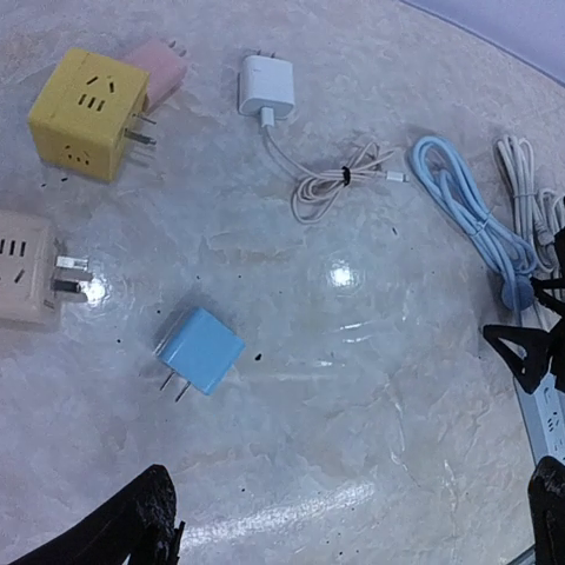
camera to the yellow cube adapter near (x=90, y=102) distance pls
(in cm) Roughly is fine. 19
my fingertips and the beige cube adapter near (x=17, y=285): how far apart (cm)? Roughly is fine. 19
Compute the x-y correction (tool frame, no approach) needed to point the gripper at the yellow cube adapter near (x=90, y=102). (in cm) Roughly is fine. Positive means right and down. -15, -10
